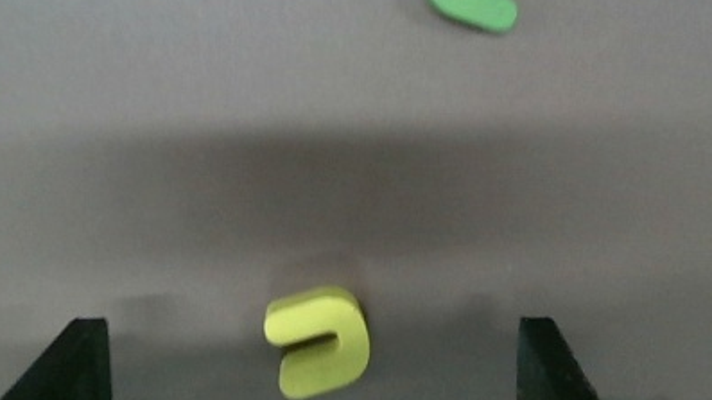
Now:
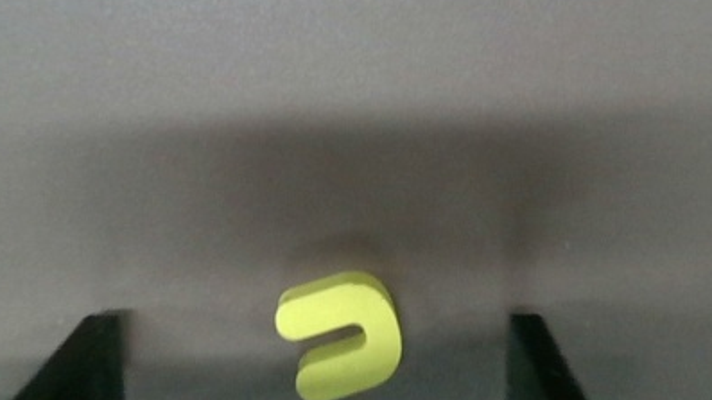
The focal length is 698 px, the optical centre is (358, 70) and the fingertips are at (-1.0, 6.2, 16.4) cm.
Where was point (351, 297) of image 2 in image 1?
[327, 309]
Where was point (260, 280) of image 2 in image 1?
[247, 277]
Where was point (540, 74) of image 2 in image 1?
[494, 124]
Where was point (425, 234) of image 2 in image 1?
[394, 250]
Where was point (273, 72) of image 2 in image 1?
[267, 115]
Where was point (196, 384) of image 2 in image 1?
[185, 371]
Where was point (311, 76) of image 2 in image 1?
[300, 119]
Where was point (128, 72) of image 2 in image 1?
[134, 108]
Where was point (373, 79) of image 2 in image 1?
[354, 123]
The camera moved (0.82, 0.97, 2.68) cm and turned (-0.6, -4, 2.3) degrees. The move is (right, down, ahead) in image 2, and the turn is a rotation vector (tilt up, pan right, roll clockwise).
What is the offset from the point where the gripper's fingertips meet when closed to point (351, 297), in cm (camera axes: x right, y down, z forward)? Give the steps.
Same point in image 1: (327, 309)
Lens distortion: small
Without the rotation = (327, 309) rotated by (0.6, 4, -2.3) degrees = (385, 301)
Shift in x = 385 - 351 = 34 px
Pixels from centre = 385 - 358 = 27 px
Depth = (focal length * move right - pixels from centre * move ahead) / shift = (698 * 0.82 - 27 * 2.68) / 34 = (572.36 - 72.36) / 34 = 500 / 34 = 14.7 cm
Right of the camera = (x - centre x) * depth / focal length = (351 - 358) * 14.7 / 698 = -0.1 cm
Down from the camera = (y - centre y) * depth / focal length = (297 - 70) * 14.7 / 698 = 4.8 cm
Offset = (right, down, depth) - fingertips = (-0.1, 4.8, 14.7) - (-1.0, 6.2, 16.4) = (0.9, -1.4, -1.7) cm
Between the fingers? maybe
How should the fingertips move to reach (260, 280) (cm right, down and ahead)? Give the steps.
Same point in image 1: (247, 277)
Lens distortion: small
Without the rotation = (247, 277) rotated by (0.6, 4, -2.3) degrees = (305, 271)
Shift in x = 305 - 260 = 45 px
Pixels from centre = 305 - 358 = -53 px
Depth = (focal length * move right - pixels from centre * move ahead) / shift = (698 * 0.82 - (-53) * 2.68) / 45 = (572.36 - (-142.04)) / 45 = 714.4 / 45 = 15.9 cm
Right of the camera = (x - centre x) * depth / focal length = (260 - 358) * 15.9 / 698 = -2.2 cm
Down from the camera = (y - centre y) * depth / focal length = (280 - 70) * 15.9 / 698 = 4.8 cm
Offset = (right, down, depth) - fingertips = (-2.2, 4.8, 15.9) - (-1.0, 6.2, 16.4) = (-1.2, -1.4, -0.5) cm
Between the fingers? maybe
